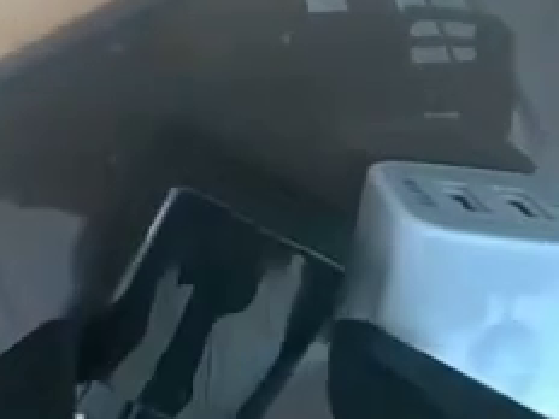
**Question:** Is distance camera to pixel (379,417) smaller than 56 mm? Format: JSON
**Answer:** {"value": false}

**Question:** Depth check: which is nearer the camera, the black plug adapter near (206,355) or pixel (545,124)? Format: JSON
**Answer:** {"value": "black plug adapter near (206,355)"}

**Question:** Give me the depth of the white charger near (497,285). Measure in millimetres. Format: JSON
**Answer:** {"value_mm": 109}

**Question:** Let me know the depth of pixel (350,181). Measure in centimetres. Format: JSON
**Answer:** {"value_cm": 13.7}

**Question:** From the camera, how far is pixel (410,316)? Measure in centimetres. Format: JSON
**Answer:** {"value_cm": 11.1}

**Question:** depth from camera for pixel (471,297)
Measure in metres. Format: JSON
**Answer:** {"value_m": 0.109}

